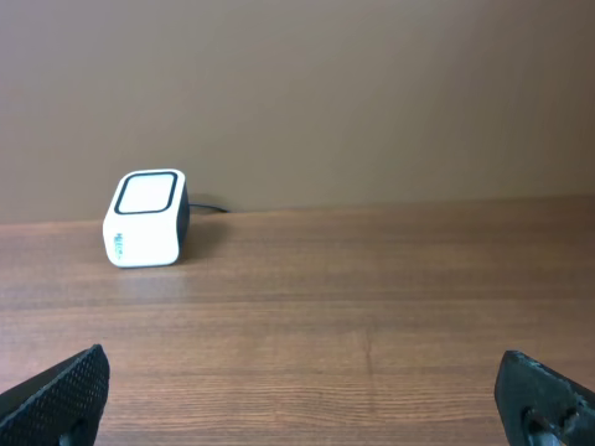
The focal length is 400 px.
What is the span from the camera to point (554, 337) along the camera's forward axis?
361 mm

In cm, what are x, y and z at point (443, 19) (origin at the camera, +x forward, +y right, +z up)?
(53.2, 19.5, 27.3)

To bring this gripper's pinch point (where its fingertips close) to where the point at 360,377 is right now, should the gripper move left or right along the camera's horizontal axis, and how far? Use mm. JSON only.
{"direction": "right", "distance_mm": 51}

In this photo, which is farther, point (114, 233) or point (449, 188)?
point (449, 188)

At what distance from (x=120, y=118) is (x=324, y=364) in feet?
1.491

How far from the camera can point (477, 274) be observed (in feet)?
1.508

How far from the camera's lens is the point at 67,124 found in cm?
58.2

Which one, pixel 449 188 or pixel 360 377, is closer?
pixel 360 377

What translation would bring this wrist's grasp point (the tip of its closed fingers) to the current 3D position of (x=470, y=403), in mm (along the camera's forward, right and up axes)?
(207, 130, -102)

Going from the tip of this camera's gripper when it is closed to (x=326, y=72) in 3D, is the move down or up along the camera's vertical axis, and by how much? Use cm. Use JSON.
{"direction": "up", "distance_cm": 24.5}

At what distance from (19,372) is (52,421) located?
0.354 metres

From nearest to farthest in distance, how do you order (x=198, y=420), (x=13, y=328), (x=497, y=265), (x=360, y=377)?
1. (x=198, y=420)
2. (x=360, y=377)
3. (x=13, y=328)
4. (x=497, y=265)

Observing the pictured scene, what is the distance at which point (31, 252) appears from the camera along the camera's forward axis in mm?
554

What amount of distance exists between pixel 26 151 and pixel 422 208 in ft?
1.982

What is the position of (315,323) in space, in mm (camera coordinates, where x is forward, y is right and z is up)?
(393, 18, -99)

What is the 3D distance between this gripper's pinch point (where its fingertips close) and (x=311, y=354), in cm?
27.5

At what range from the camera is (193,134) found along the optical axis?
0.593 meters

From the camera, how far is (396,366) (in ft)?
1.115

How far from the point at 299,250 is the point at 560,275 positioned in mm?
307

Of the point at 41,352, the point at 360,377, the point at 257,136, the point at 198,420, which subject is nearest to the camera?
the point at 198,420

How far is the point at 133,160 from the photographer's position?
23.95 inches

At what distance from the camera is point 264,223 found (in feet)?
1.980

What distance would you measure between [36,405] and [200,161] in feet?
1.851

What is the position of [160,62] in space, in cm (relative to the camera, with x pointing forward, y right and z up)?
(54.8, -18.7, 21.9)

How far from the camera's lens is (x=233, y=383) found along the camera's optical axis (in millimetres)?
331

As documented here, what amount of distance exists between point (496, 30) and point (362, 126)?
0.219 m

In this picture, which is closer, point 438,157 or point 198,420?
point 198,420
